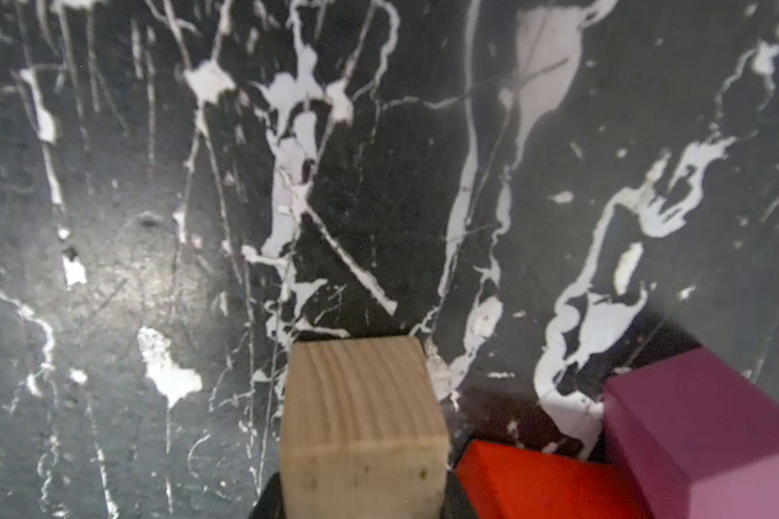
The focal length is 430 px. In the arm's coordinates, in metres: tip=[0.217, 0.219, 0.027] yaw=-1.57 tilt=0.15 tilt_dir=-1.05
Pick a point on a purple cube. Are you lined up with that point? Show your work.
Purple cube: at (712, 453)
Where the gripper would land: (394, 497)
Offset right in the picture ≈ 0.065 m
Offset up in the picture ≈ 0.012 m
Picture right, in the arm's axes = (cos(yaw), sin(yaw)) = (cos(-1.57), sin(-1.57)) = (0.001, -1.000)
Picture up, in the arm's axes = (-sin(yaw), cos(yaw)) = (1.000, 0.001)
Move = offset right × picture right + offset up × picture up = 0.065 × (0.001, -1.000) + 0.012 × (1.000, 0.001) = (0.012, -0.065) m
New position = tip + move = (0.217, 0.219) + (0.012, -0.065) = (0.229, 0.154) m
Distance to move = √(0.012² + (-0.065)²) = 0.066 m
Lined up (within 0.02 m)? 0.066 ≥ 0.02, so no
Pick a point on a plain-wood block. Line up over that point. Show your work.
Plain-wood block: at (362, 443)
Where the gripper would land: (394, 497)
Offset right in the picture ≈ -0.008 m
Offset up in the picture ≈ 0.026 m
Picture right, in the arm's axes = (cos(yaw), sin(yaw)) = (cos(-1.57), sin(-1.57)) = (0.001, -1.000)
Picture up, in the arm's axes = (-sin(yaw), cos(yaw)) = (1.000, 0.001)
Move = offset right × picture right + offset up × picture up = -0.008 × (0.001, -1.000) + 0.026 × (1.000, 0.001) = (0.026, 0.008) m
New position = tip + move = (0.217, 0.219) + (0.026, 0.008) = (0.243, 0.227) m
Distance to move = √(0.026² + 0.008²) = 0.027 m
Lined up before the move (within 0.02 m)? 0.027 ≥ 0.02, so no
